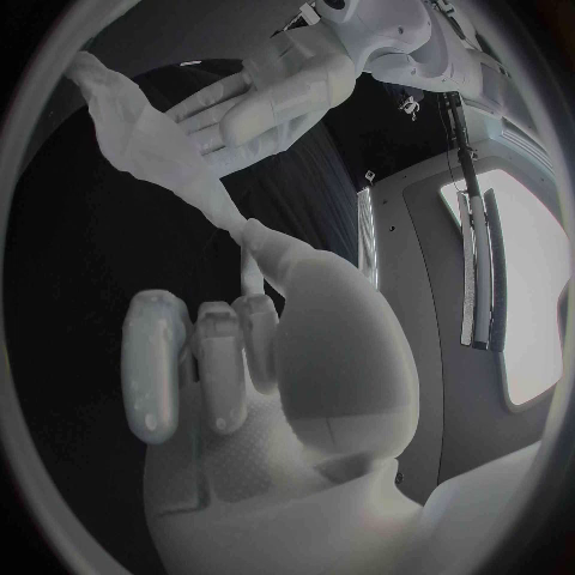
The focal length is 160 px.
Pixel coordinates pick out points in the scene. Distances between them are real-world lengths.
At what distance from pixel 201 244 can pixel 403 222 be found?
210.1 centimetres

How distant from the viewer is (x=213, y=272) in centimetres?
52.0

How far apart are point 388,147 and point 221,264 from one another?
9.213ft

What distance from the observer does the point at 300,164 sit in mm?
1131

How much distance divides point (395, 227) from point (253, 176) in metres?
1.780

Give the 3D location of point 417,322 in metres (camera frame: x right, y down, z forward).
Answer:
(1.127, 0.240, 1.063)

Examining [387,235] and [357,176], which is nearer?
[387,235]

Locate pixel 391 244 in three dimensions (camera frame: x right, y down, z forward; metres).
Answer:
(1.251, -0.391, 1.600)

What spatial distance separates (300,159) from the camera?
1.151 meters

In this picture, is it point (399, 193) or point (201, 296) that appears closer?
point (201, 296)

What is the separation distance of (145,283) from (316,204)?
1.226m

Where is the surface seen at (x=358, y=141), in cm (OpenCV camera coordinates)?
(119.4, -183.7, 198.9)

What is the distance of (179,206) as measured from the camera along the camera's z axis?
1.455ft

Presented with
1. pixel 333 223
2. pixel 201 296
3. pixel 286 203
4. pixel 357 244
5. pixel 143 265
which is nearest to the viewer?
pixel 143 265

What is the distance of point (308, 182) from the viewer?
1.188 m

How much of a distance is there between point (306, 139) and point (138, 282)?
1634 mm

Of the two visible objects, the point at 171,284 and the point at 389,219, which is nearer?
the point at 171,284

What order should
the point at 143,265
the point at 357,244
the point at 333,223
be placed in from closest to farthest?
the point at 143,265 < the point at 333,223 < the point at 357,244

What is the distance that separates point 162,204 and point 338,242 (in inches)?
54.86

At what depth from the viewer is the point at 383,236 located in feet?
5.655

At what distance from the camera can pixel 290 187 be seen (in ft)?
3.234

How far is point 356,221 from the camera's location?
2107mm

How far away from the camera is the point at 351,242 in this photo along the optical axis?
176.2cm
